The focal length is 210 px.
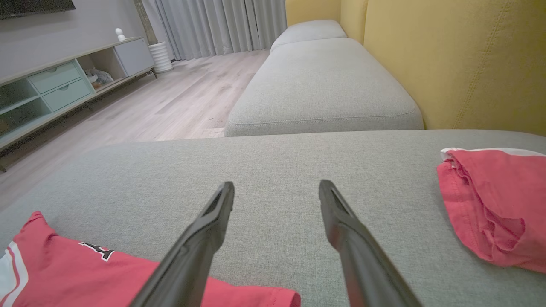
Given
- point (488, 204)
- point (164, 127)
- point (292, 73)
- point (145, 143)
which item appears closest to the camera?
point (488, 204)

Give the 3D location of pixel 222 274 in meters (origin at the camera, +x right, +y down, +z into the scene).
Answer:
(-0.053, 0.108, 0.215)

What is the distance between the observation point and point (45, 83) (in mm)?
1532

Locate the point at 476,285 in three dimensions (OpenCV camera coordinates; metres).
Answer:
(0.179, 0.101, 0.176)

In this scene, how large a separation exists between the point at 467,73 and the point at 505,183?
35.1cm

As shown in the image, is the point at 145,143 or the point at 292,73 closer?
the point at 145,143

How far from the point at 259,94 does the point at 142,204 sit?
49.4cm

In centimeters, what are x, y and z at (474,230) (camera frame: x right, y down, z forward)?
(19.8, 5.9, 19.9)

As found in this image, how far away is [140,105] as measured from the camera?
1944mm

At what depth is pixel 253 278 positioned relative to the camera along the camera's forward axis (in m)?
0.21

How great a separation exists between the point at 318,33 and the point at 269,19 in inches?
75.24

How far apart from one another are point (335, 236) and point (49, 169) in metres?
1.83

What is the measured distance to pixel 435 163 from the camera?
0.984 ft

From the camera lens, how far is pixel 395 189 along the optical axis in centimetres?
26.8

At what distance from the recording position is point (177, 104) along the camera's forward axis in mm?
1813

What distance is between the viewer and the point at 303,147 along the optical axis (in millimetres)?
378

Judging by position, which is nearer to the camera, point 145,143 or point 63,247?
point 63,247

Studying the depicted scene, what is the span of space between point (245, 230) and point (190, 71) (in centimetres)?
305.9

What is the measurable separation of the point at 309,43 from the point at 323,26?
84.8 cm

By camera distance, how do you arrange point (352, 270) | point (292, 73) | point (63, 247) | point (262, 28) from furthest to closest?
point (262, 28) → point (292, 73) → point (63, 247) → point (352, 270)

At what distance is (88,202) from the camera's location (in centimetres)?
33.9

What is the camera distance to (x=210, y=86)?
82.35 inches

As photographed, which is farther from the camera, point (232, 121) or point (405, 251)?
point (232, 121)
